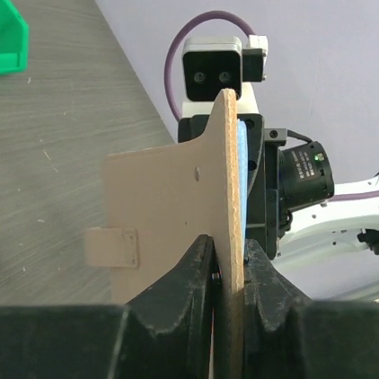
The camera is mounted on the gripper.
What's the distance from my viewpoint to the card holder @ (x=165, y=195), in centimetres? 16.7 centimetres.
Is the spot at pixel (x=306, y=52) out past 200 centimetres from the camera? No.
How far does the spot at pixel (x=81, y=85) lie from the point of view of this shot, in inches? 29.9 inches.
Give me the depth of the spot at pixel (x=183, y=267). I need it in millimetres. 108 millimetres.
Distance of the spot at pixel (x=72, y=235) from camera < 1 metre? Yes.
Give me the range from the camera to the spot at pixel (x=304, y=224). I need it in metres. 0.420 metres.
